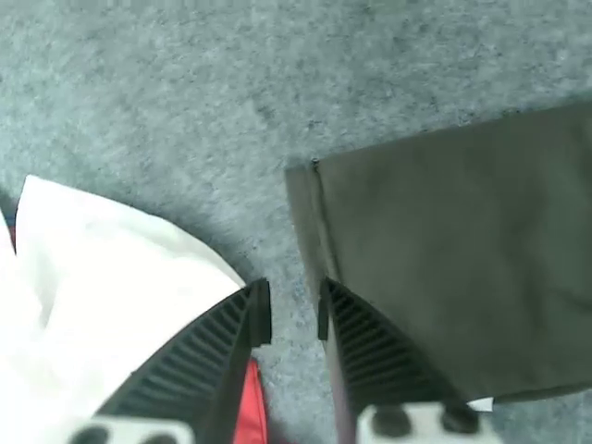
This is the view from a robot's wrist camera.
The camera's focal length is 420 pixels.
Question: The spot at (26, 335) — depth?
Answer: About 22.8 cm.

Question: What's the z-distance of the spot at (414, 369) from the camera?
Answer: About 9.1 cm.

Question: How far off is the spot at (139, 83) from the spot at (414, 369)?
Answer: About 22.9 cm.

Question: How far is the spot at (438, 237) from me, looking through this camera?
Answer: About 24.1 cm.

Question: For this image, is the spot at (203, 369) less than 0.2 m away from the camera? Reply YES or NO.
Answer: YES.

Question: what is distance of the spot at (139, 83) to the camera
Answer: About 25.0 cm.

